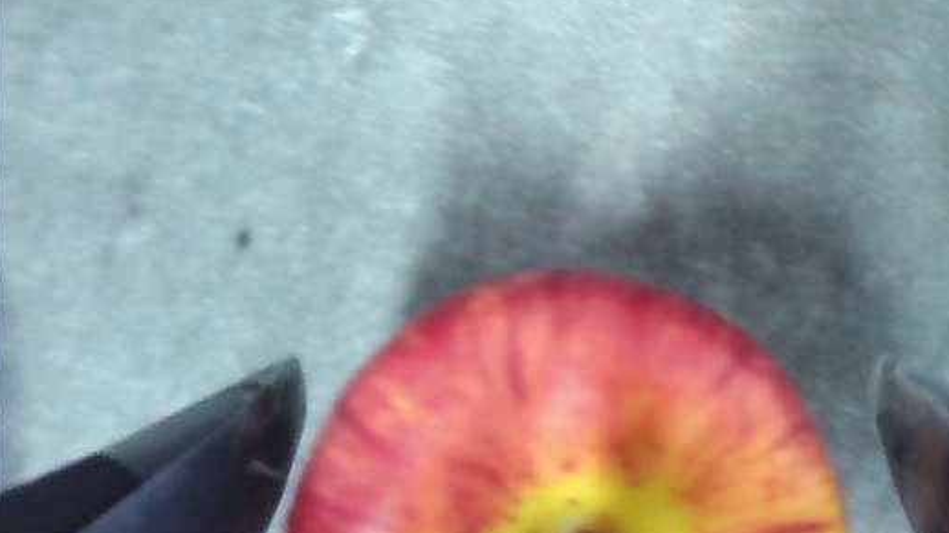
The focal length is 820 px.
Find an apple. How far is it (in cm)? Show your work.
Pixel: (570, 435)
Endpoints: (308, 467), (830, 467)
Size in the image = 830 - 308 = 522 px
Real size ≈ 5.9 cm
Distance = focal length * real size / size in the image = 820 * 5.9 / 522 = 9.3 cm
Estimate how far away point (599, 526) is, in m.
0.090
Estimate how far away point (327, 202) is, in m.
0.163
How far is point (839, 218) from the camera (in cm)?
15.3
